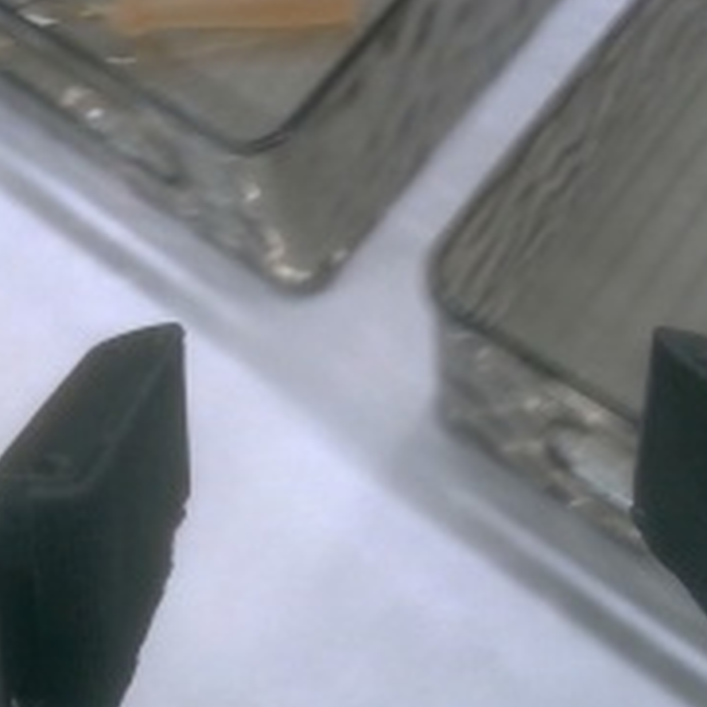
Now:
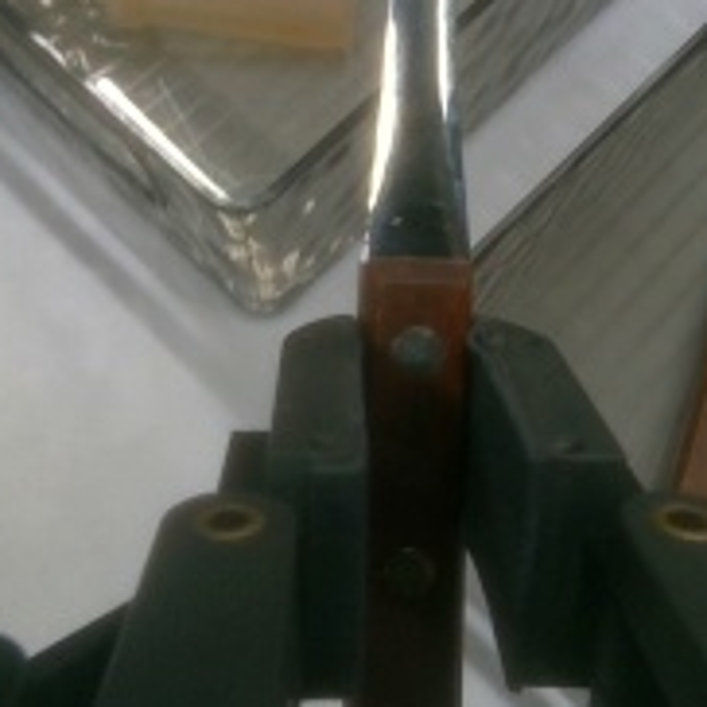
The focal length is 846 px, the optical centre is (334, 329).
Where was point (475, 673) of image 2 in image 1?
[592, 636]
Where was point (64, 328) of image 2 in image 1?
[103, 337]
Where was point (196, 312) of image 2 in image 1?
[235, 301]
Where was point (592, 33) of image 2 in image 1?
out of view
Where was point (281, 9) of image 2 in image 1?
out of view
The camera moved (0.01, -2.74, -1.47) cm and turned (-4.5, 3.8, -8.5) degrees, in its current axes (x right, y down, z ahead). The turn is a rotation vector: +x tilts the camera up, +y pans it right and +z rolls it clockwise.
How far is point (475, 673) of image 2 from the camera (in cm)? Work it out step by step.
Match in image 1: (592, 636)
Lens distortion: small
Without the rotation = (592, 636) rotated by (4.5, -3.8, 8.5) degrees = (485, 588)
Shift in y = 588 − 673 = -85 px
Pixels from centre = 588 − 329 = 259 px
Depth = (focal length × move down − pixels from centre × move ahead) / shift = (846 × (-2.74) − 259 × (-1.47)) / (-85) = (-2318.04 − (-380.73)) / (-85) = -1937.31 / (-85) = 22.8 cm
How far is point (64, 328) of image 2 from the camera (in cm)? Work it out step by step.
Match in image 1: (103, 337)
Lens distortion: small
Without the rotation = (103, 337) rotated by (4.5, -3.8, 8.5) degrees = (47, 231)
Shift in y = 231 − 328 = -97 px
Pixels from centre = 231 − 329 = -98 px
Depth = (focal length × move down − pixels from centre × move ahead) / shift = (846 × (-2.74) − (-98) × (-1.47)) / (-97) = (-2318.04 − 144.06) / (-97) = -2462.1 / (-97) = 25.4 cm
